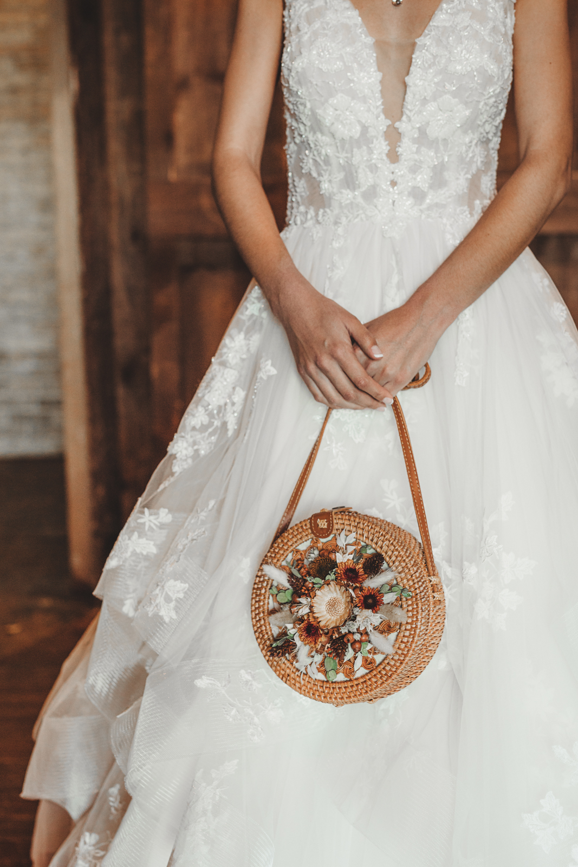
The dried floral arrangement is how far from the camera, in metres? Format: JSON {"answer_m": 1.002}
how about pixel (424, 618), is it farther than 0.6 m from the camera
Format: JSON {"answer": true}
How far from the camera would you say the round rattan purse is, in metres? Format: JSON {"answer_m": 1.004}
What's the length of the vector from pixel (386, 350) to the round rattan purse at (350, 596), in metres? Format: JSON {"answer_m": 0.257}
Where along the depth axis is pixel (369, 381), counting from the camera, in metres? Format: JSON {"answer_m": 1.050}
